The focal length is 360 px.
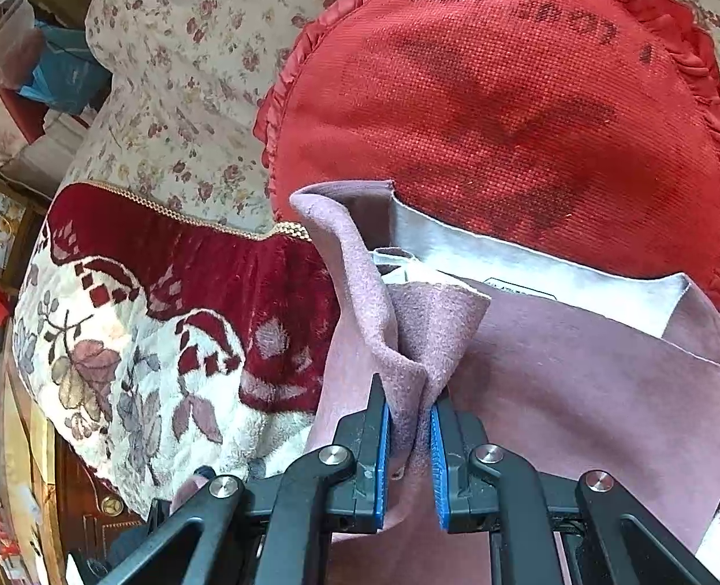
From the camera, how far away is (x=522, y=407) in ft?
0.57

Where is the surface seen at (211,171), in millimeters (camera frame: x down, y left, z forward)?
(-174, 219, 467)

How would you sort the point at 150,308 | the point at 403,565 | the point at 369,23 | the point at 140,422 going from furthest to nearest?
the point at 150,308 > the point at 140,422 > the point at 403,565 > the point at 369,23

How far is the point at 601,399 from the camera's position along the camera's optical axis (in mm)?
156

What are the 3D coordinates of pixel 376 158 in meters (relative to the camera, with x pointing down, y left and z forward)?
(-0.078, -0.009, 0.198)

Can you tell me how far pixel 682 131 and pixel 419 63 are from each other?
0.14 m

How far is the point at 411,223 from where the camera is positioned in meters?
0.20

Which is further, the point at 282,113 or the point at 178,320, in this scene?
the point at 178,320

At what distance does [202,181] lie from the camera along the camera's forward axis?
1.533 ft

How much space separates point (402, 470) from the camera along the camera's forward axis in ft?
0.34

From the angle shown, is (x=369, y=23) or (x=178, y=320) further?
(x=178, y=320)

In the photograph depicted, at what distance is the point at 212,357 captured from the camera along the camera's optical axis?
0.33 m

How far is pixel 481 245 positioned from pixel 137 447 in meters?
0.43

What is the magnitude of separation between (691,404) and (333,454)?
21.9 centimetres

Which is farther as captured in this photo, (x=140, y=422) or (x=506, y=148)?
(x=140, y=422)

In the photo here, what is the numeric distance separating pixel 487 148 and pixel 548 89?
0.150 ft

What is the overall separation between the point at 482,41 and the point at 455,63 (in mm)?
19

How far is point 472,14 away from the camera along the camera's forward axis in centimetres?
13.3

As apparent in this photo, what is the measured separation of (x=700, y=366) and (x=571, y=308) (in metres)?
0.10

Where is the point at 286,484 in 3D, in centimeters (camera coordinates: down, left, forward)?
(4.2, 1.7, 7.0)

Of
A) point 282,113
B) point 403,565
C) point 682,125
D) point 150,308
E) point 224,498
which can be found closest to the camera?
point 224,498

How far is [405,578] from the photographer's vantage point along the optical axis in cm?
19.1

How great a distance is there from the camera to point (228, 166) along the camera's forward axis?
0.46 metres
